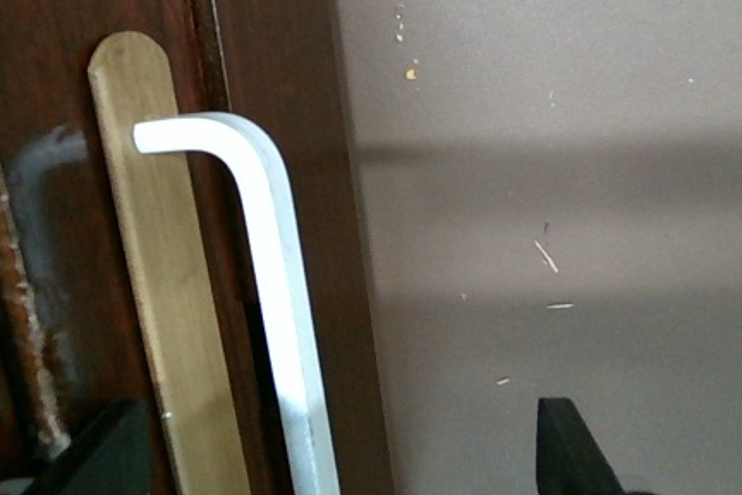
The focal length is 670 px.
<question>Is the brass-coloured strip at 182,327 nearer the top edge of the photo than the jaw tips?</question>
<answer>Yes.</answer>
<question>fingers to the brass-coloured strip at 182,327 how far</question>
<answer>0.045 m.</answer>
